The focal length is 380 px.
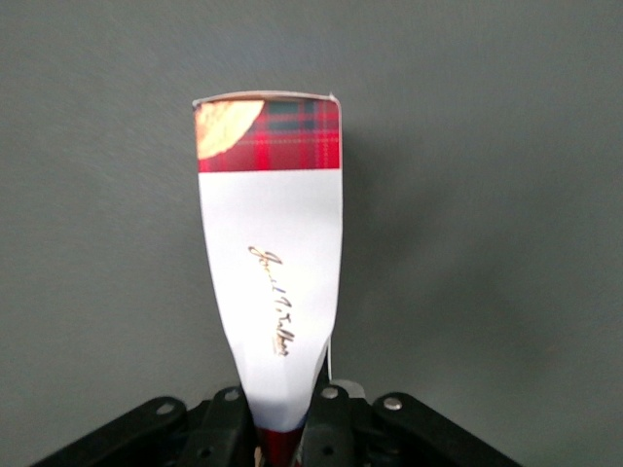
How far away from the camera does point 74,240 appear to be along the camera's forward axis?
8.10 inches

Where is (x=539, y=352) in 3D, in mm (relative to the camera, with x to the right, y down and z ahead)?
(132, 67, 219)

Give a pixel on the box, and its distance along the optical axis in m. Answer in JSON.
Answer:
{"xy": [274, 254], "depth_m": 0.109}

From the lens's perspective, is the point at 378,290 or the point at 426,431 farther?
the point at 378,290

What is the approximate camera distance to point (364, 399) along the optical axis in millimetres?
123

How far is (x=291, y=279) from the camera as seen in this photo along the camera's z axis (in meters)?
0.11

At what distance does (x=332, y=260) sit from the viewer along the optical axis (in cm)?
11.2

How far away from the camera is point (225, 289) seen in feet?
0.36

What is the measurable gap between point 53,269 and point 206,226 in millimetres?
155

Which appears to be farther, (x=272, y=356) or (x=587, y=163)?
(x=587, y=163)

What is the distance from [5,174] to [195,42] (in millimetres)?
123

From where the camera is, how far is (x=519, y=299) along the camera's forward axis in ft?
0.70

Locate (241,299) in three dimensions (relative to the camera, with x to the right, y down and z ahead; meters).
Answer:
(-0.021, 0.018, 0.111)

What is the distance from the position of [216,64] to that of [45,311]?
6.60 inches

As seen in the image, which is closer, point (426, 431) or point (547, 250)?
point (426, 431)

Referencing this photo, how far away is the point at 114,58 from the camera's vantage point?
186mm

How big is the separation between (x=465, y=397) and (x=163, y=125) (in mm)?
230

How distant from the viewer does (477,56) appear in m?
0.19
